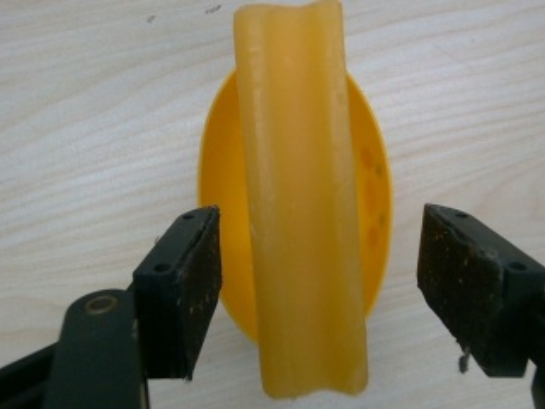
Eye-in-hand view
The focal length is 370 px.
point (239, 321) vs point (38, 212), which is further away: point (38, 212)
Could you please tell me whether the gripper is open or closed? It is open.
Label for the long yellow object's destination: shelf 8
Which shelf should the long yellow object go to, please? Shelf 8
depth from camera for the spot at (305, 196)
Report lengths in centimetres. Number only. 10.8
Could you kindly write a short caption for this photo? A long, pale yellow grooved object lies across a yellow oval dish between two black gripper fingers.
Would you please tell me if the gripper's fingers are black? Yes, the gripper's fingers are black.
